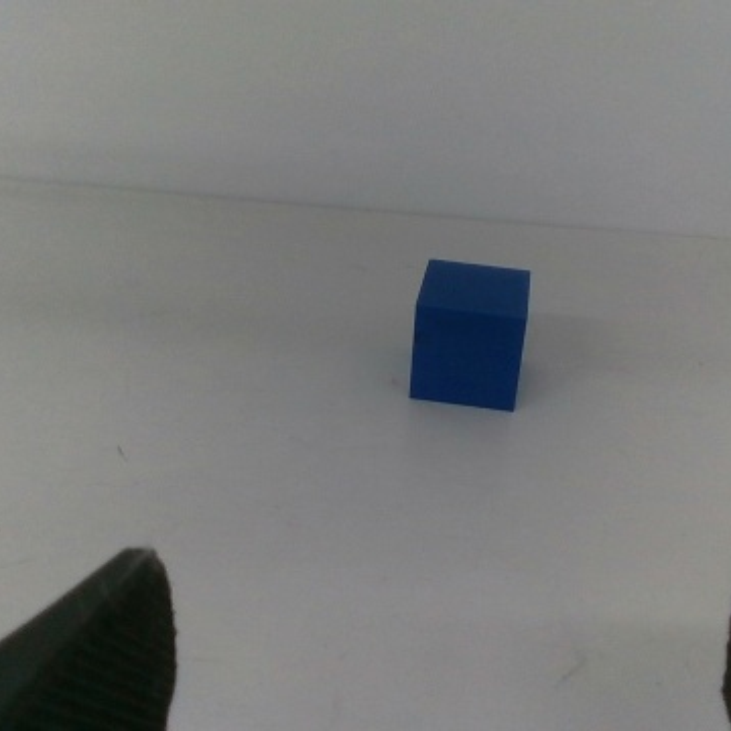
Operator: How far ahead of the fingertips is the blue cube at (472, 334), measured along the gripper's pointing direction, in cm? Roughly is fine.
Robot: Still 30 centimeters.
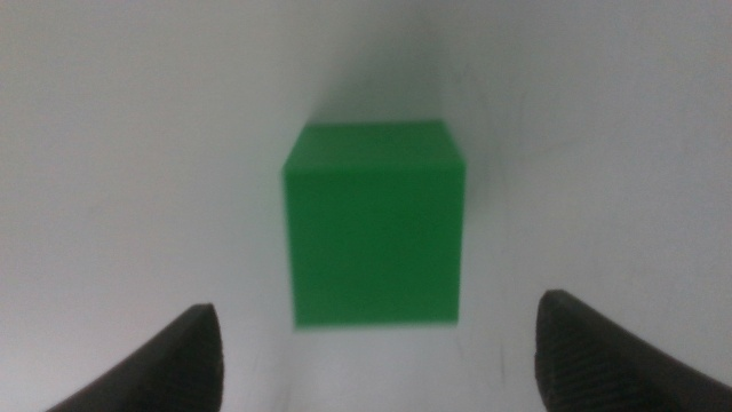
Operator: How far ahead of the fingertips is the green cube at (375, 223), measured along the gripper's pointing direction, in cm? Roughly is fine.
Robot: Still 3 centimeters.
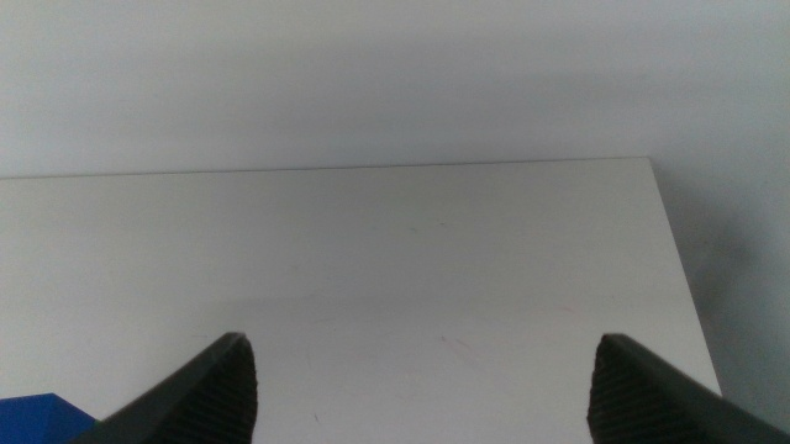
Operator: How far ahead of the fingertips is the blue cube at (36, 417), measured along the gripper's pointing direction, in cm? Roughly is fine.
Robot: Still 20 centimeters.
